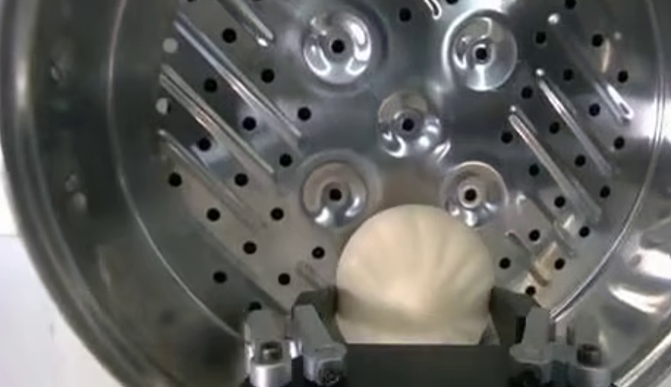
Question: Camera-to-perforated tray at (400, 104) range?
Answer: 23.7 cm

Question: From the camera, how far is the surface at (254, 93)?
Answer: 23.4 cm

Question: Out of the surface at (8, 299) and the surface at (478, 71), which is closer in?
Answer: The surface at (478, 71)

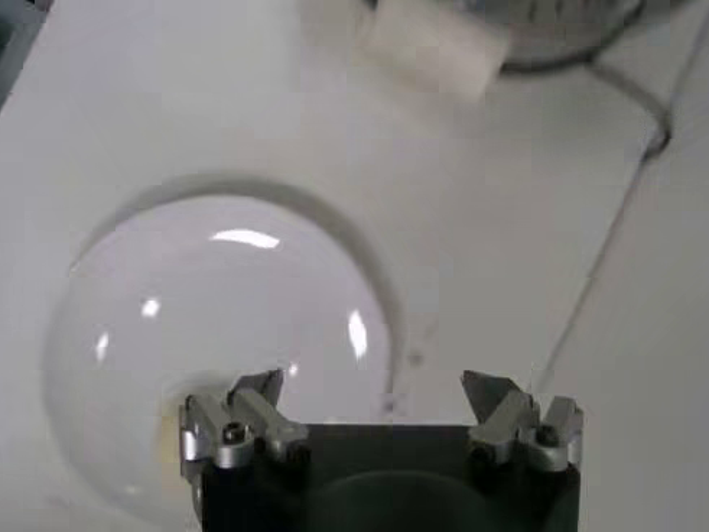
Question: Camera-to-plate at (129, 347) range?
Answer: 43.8 cm

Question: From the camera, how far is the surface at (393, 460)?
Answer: 14.7 cm

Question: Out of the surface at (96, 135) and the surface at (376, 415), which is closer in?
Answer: The surface at (96, 135)

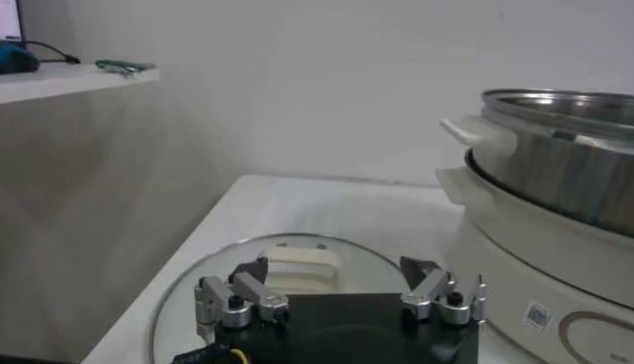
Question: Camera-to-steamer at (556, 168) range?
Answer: 24.5 cm

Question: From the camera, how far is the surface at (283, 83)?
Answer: 64.0 cm

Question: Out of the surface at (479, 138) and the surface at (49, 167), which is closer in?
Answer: The surface at (479, 138)

